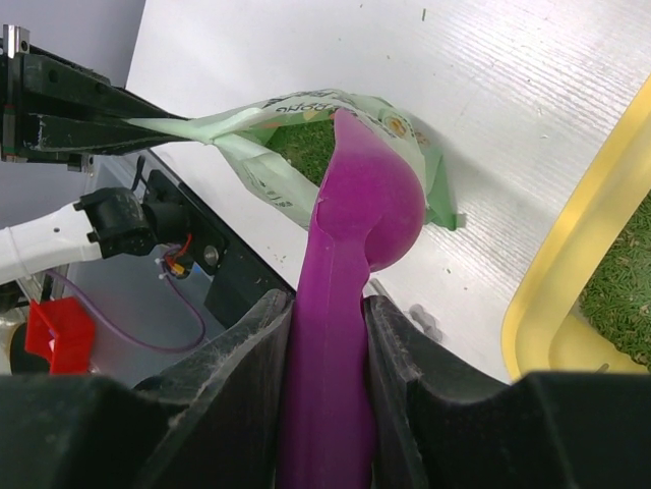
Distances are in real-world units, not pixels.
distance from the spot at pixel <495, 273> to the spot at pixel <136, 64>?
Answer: about 641 mm
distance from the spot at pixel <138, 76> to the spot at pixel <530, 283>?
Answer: about 674 mm
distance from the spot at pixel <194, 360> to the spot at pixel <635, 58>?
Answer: about 391 mm
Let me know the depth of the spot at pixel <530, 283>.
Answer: about 315 mm
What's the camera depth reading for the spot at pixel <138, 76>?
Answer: about 714 mm
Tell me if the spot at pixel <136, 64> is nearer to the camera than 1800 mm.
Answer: yes
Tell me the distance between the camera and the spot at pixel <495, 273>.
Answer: about 412 mm
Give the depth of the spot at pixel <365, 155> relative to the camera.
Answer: about 179 mm
